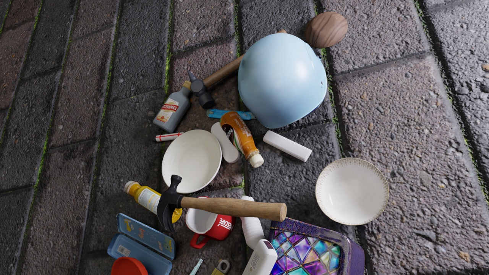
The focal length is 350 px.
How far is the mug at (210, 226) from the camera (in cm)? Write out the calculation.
Edges: (185, 221), (235, 221)
Physical size ≈ 11.7 cm
Size in the image = 235 - 185 = 50 px
Depth = focal length · physical size / size in the image = 350 · 11.7 / 50 = 81.9 cm
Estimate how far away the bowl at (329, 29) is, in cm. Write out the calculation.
Edges: (305, 29), (347, 29)
Physical size ≈ 11.6 cm
Size in the image = 347 - 305 = 42 px
Depth = focal length · physical size / size in the image = 350 · 11.6 / 42 = 96.7 cm
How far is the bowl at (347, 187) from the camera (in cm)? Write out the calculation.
Edges: (315, 191), (388, 191)
Physical size ≈ 15.7 cm
Size in the image = 388 - 315 = 73 px
Depth = focal length · physical size / size in the image = 350 · 15.7 / 73 = 75.3 cm
